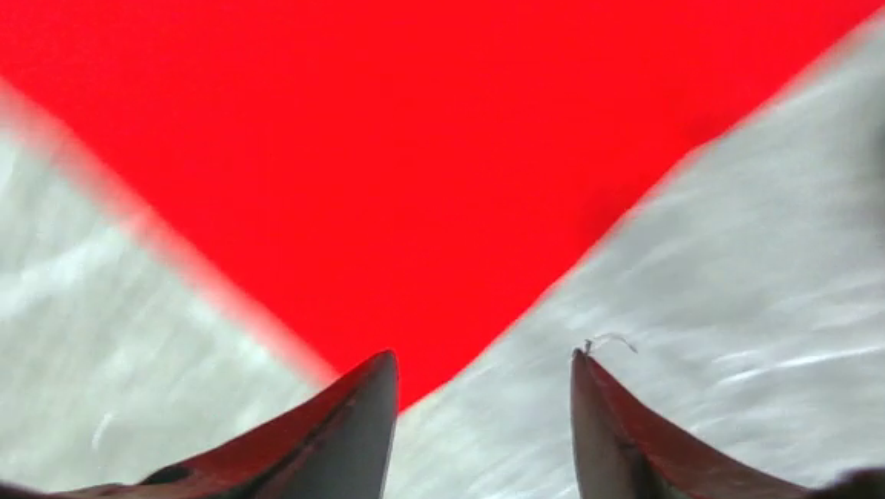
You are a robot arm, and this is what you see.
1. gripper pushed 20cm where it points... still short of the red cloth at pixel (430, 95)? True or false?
false
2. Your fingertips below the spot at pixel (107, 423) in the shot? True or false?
false
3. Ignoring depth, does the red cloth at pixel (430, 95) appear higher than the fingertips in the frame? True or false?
true
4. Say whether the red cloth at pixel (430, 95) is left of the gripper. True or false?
true
